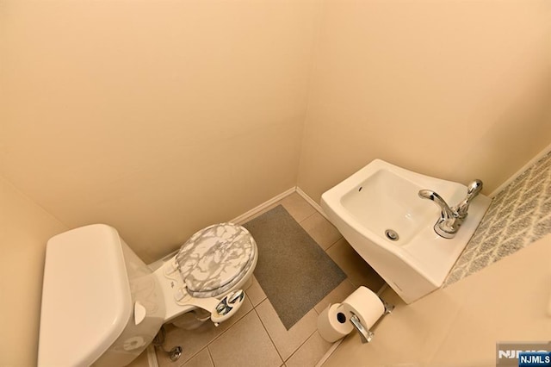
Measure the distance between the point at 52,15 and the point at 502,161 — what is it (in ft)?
4.60

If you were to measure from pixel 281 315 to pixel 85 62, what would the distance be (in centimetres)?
136

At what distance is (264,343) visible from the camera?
3.37 feet

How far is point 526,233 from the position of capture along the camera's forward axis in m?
0.37

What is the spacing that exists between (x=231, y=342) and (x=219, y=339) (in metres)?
0.06

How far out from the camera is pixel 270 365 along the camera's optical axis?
97 centimetres

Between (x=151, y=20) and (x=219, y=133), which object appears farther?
(x=219, y=133)

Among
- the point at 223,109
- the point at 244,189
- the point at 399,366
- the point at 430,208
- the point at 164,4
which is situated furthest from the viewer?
the point at 244,189

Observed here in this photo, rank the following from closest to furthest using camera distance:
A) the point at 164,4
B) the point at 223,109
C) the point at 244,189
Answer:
the point at 164,4 → the point at 223,109 → the point at 244,189

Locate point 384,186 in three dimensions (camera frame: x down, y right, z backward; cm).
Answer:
(1, 52, -93)

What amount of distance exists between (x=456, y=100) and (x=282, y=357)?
4.38ft

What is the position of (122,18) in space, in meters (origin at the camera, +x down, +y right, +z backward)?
(-0.49, -0.45, -0.58)

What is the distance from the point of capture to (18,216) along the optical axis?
0.60m

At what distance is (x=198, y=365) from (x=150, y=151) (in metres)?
1.05

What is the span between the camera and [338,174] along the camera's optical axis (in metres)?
1.29

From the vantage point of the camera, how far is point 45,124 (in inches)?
23.8

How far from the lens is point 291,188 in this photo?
1.74 meters

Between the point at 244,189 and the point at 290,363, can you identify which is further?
the point at 244,189

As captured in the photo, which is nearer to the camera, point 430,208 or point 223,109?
point 430,208

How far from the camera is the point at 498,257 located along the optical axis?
41 cm

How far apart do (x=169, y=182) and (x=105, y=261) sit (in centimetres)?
44

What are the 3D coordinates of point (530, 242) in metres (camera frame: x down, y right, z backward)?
(0.10, 0.45, -0.35)

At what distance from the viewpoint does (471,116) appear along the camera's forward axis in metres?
0.67
